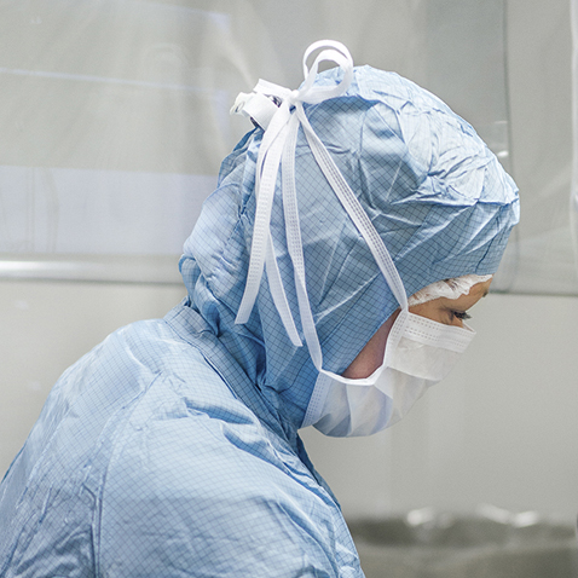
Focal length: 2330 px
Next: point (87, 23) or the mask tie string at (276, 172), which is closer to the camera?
mask tie string at (276, 172)
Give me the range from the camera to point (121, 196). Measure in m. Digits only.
2.19
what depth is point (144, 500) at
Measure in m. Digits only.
1.45
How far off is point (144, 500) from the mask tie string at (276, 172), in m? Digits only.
0.25
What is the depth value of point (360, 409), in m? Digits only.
1.60
